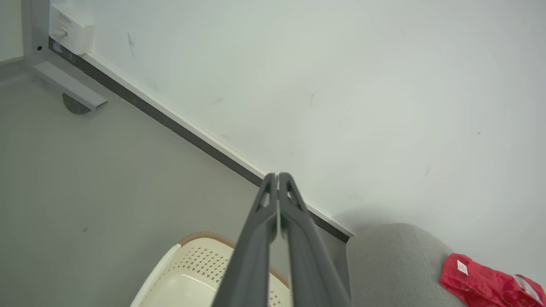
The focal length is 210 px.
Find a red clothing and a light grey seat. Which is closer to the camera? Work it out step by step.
Red clothing: at (484, 287), depth ≈ 43.0 cm
Light grey seat: at (397, 255), depth ≈ 56.1 cm
Comparison: 43.0 < 56.1
Closer to the camera: red clothing
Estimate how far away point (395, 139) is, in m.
0.602
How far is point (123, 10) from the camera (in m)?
0.504
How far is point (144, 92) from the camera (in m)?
0.626
